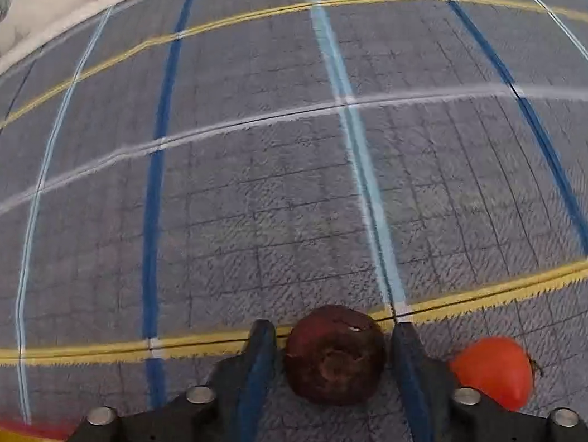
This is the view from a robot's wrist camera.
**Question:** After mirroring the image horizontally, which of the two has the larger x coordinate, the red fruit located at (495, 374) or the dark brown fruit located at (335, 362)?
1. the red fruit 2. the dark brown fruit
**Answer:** 2

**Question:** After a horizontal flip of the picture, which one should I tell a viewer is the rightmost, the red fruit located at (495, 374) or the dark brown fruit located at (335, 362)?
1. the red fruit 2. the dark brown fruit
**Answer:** 2

